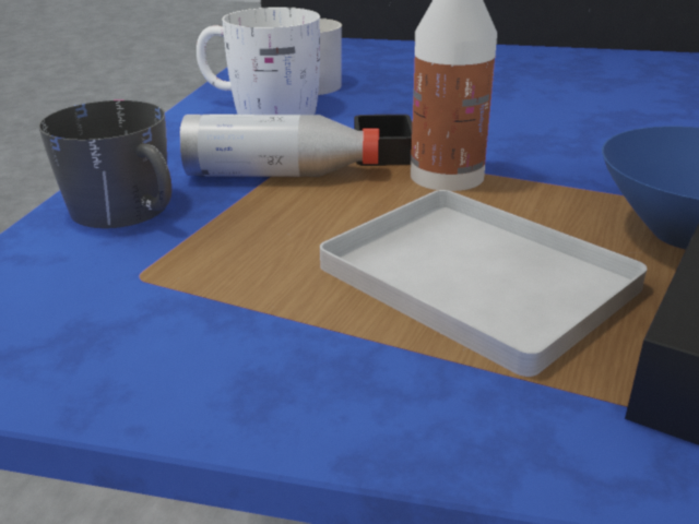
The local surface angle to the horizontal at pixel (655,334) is 1°.
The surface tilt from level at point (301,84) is 85°.
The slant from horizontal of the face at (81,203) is 83°.
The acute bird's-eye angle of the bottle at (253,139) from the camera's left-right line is 2°.
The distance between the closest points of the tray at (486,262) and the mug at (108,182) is 0.12 meters.
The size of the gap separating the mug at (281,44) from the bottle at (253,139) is 0.10 meters.
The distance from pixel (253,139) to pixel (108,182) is 0.13 meters.
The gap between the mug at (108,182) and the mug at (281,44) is 0.17 meters.
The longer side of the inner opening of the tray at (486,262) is 0.17 meters.
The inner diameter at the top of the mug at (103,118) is 0.09 meters.
